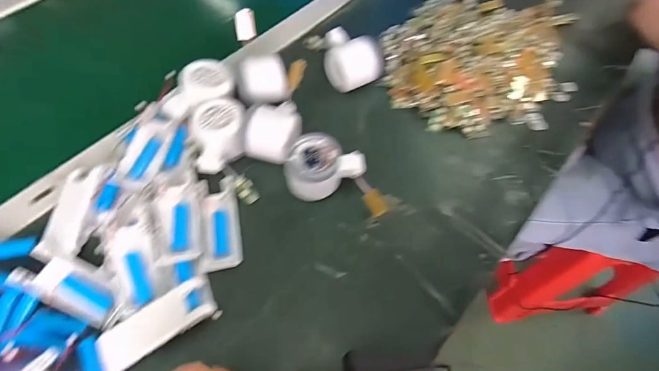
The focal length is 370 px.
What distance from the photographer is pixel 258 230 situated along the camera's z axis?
40.5cm

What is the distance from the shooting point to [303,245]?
1.319 ft

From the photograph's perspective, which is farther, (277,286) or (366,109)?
(366,109)

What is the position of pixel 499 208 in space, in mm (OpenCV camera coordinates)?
(195, 26, 411)

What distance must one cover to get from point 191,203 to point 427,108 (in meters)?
0.315

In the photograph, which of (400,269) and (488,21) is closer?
(400,269)

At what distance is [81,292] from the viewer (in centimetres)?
35.6

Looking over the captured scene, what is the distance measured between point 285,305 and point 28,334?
0.741ft

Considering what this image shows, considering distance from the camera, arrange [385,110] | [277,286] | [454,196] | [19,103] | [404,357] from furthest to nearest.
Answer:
[19,103], [385,110], [454,196], [277,286], [404,357]

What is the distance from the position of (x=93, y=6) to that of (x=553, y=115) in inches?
31.22

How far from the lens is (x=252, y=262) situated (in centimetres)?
38.9

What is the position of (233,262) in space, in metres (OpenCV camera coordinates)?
(-0.098, 0.081, 0.385)

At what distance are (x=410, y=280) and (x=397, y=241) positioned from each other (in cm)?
4.5

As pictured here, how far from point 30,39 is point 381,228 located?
2.176 feet

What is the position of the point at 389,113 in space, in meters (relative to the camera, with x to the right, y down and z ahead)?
(0.082, -0.097, 0.499)

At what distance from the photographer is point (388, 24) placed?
59.0 centimetres

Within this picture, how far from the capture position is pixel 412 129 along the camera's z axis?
485mm

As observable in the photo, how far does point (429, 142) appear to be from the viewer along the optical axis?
473 millimetres

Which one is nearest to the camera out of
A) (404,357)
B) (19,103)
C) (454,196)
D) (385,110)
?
(404,357)

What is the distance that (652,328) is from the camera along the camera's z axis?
1.018 m

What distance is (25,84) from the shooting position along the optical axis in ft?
2.188

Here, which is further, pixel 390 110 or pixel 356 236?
pixel 390 110

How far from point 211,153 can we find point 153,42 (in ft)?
1.536
